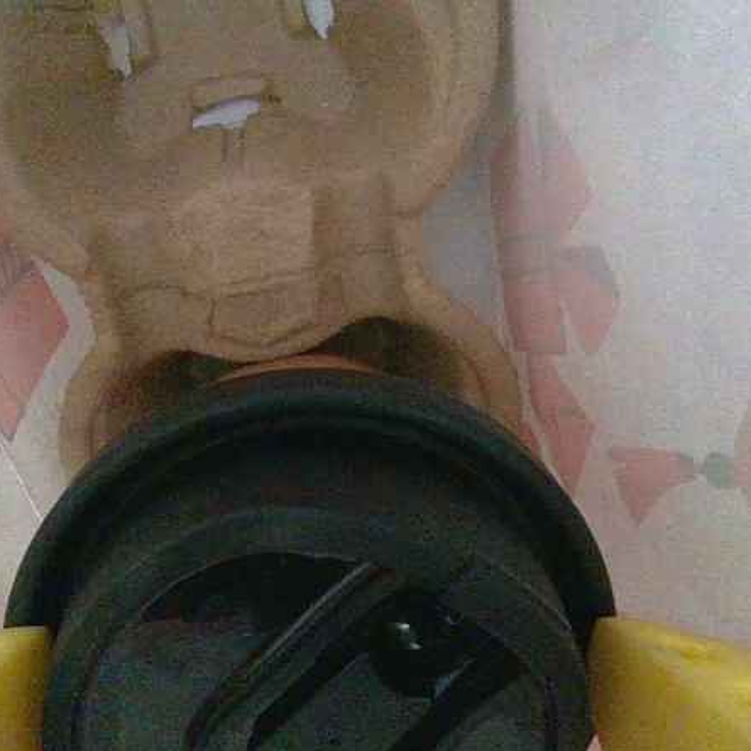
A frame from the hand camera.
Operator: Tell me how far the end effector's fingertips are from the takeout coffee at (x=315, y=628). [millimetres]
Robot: 17 millimetres.
